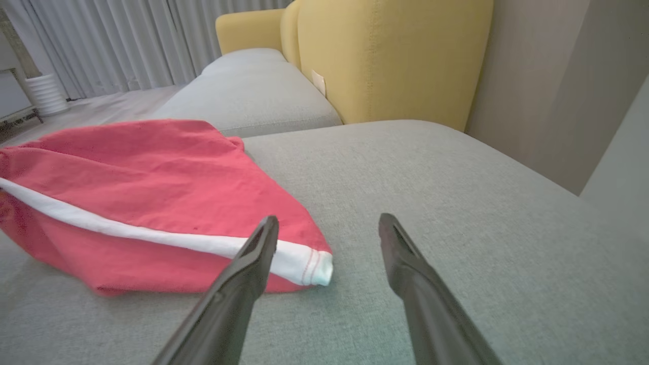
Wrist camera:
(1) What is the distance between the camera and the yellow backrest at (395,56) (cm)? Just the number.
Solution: 52.4
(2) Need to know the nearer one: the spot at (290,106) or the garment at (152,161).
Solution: garment at (152,161)
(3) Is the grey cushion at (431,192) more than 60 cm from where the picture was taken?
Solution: no
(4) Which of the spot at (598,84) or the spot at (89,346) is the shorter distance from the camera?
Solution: spot at (89,346)
